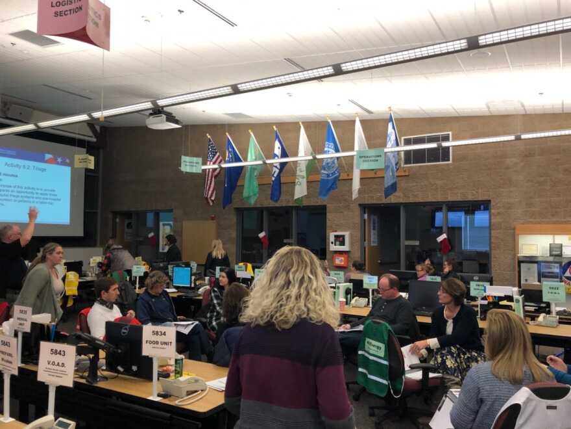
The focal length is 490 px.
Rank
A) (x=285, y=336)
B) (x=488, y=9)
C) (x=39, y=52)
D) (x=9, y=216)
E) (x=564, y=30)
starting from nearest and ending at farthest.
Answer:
(x=285, y=336)
(x=564, y=30)
(x=488, y=9)
(x=39, y=52)
(x=9, y=216)

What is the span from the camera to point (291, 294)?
1.90 meters

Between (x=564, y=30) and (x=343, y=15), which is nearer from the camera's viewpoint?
(x=564, y=30)

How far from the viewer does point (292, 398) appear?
1.82 m

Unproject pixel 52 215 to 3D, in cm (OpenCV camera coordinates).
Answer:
(-598, 2, 1250)

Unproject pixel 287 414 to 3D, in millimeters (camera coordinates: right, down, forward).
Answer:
(8, 744, 1820)

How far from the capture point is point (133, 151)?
46.5 feet

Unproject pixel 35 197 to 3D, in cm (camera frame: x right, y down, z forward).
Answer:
(-618, -42, 1205)

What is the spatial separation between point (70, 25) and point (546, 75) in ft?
18.7

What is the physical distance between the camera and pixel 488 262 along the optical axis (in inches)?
382

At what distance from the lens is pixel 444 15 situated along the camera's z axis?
16.0 feet

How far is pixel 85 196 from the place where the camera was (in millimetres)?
14398

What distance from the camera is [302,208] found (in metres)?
11.9

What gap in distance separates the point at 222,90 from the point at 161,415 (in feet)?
13.2

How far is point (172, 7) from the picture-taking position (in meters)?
5.23

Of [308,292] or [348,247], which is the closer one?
[308,292]

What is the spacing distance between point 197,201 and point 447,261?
284 inches

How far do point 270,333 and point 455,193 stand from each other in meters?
8.79

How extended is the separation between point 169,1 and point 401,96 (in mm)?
4323

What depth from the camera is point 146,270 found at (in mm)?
9766

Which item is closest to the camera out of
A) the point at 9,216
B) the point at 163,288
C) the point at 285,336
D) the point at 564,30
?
the point at 285,336

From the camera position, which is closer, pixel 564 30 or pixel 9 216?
pixel 564 30

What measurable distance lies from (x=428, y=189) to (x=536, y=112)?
8.01 ft
